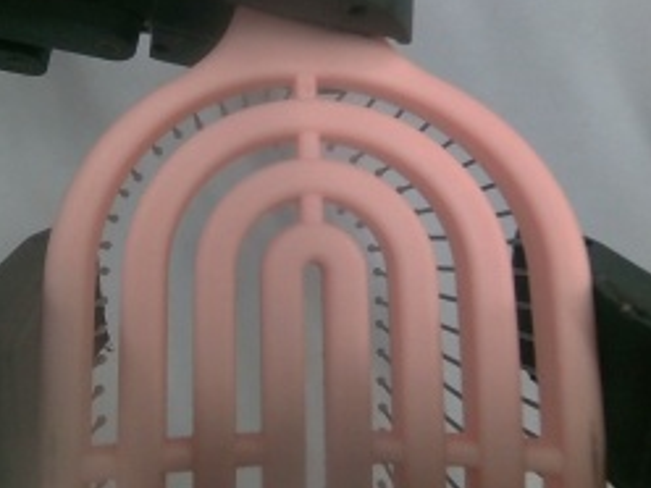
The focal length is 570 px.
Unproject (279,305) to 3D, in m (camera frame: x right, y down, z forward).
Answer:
(-0.006, 0.007, 0.070)

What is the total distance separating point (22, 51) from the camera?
101mm

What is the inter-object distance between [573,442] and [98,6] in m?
0.098

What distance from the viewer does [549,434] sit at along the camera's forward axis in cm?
7.1

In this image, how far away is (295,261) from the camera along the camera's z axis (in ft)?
0.231

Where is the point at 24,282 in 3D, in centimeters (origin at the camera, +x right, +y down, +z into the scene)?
(-4.0, 0.5, 7.1)

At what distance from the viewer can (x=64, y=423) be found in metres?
0.063

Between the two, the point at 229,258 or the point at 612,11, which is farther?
the point at 612,11

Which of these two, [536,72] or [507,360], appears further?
[536,72]

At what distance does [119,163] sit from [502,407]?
5.4 centimetres

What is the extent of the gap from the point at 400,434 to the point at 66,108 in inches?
6.29

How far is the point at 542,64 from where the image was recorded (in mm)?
185

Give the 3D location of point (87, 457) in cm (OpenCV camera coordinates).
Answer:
(-2.7, 2.4, 6.2)

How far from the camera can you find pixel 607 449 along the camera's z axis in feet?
0.235

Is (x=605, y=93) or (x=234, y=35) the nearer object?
(x=234, y=35)

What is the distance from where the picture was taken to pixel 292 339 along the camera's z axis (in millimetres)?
69

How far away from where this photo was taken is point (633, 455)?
6.8 cm

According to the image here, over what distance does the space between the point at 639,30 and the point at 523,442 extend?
0.165 m

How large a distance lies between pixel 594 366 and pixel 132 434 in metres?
0.054

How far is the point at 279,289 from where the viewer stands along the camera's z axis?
0.070 m
